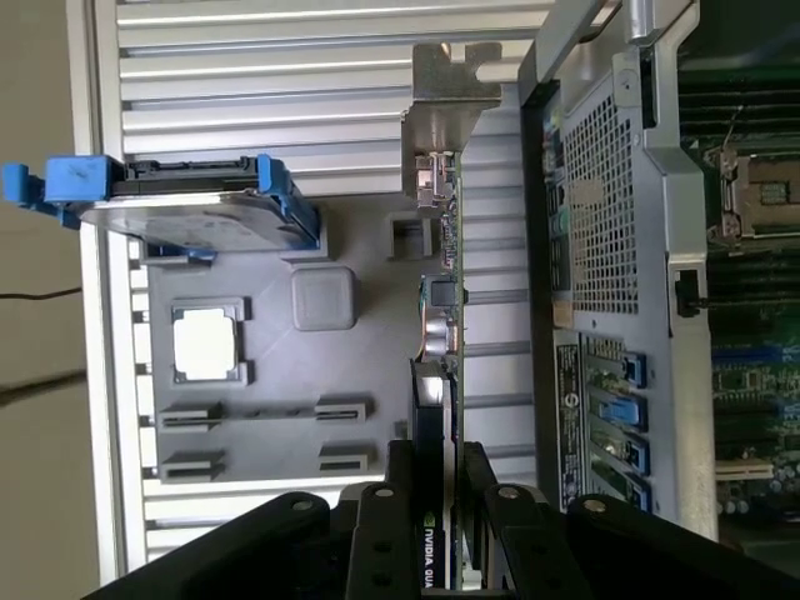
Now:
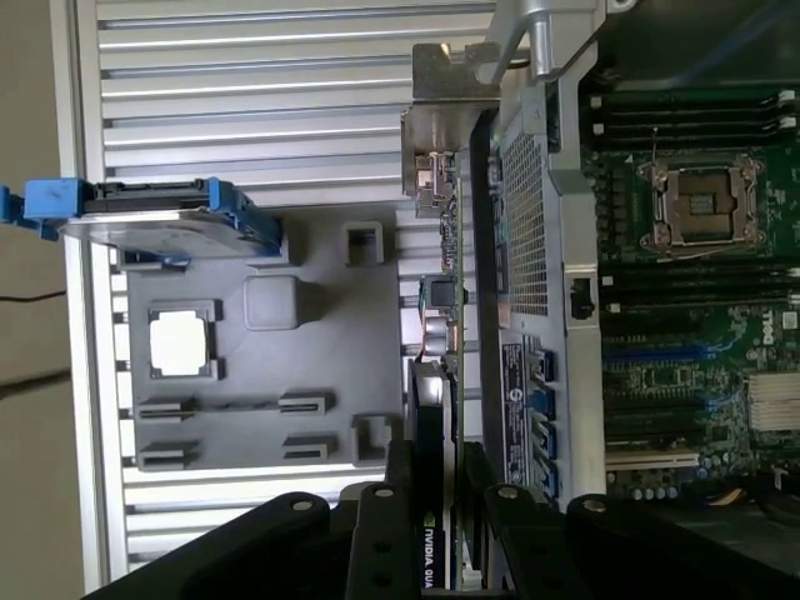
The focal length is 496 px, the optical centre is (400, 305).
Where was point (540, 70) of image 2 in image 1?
[636, 33]
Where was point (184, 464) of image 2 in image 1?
[211, 476]
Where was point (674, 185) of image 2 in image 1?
[744, 173]
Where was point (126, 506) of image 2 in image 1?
[147, 521]
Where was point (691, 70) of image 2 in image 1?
[769, 45]
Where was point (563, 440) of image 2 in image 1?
[659, 455]
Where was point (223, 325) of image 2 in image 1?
[252, 325]
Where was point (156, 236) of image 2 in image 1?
[187, 226]
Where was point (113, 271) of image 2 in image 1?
[132, 266]
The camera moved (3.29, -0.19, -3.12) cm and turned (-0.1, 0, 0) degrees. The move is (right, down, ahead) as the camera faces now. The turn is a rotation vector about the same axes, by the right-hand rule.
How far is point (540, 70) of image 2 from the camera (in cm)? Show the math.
Match in image 1: (636, 33)
Lens distortion: small
Corrected for the turn = (636, 33) rotated by (0.1, 0, 0) degrees = (636, 32)
Disparity in x = 636 - 540 = 96 px
Pixels from centre = 636 - 400 = 236 px
Depth = (focal length * move right - pixels from centre * move ahead) / disparity = (496 * 3.29 - 236 * (-3.12)) / 96 = (1631.84 - (-736.32)) / 96 = 2368.16 / 96 = 24.7 cm
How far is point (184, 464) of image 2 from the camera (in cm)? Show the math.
Match in image 1: (211, 476)
Lens distortion: small
Corrected for the turn = (211, 476) rotated by (0.1, 0, 0) degrees = (211, 475)
Disparity in x = 211 - 184 = 27 px
Pixels from centre = 211 - 400 = -189 px
Depth = (focal length * move right - pixels from centre * move ahead) / disparity = (496 * 3.29 - (-189) * (-3.12)) / 27 = (1631.84 - 589.68) / 27 = 1042.16 / 27 = 38.6 cm
